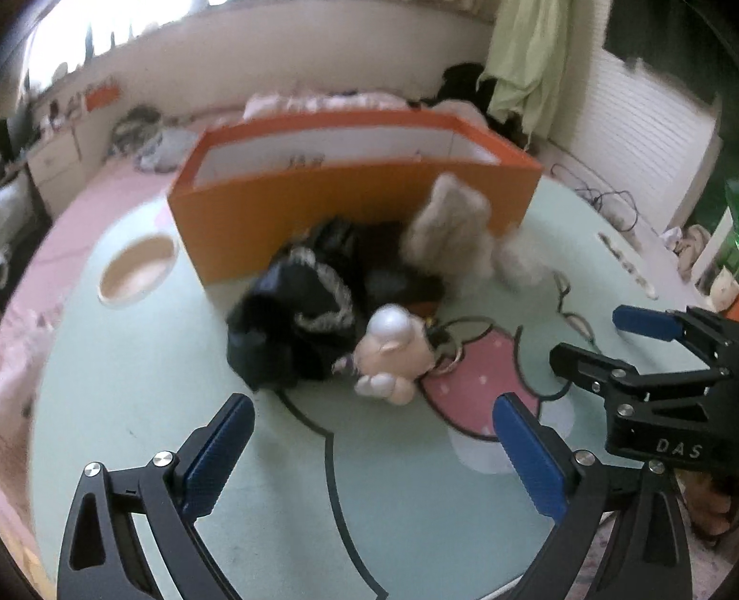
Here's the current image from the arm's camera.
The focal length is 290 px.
In this picture, how far from the camera is the spot at 571,256? Use a full sentence. Relative to the camera, the spot at 571,256 sits at a depth of 21.1 cm.
From where this photo was taken, how far away is the spot at 342,523? Use a full sentence. In this image, the depth of the spot at 342,523 is roughly 8.6 cm.
dist the spot at 138,335 to the spot at 571,256? Use a full sentence. Going straight from the spot at 138,335 to the spot at 571,256 covers 32.7 cm.
How much distance separates the camera from the spot at 237,336? Use a full sentence. The camera sees the spot at 237,336 at a depth of 10.5 cm.
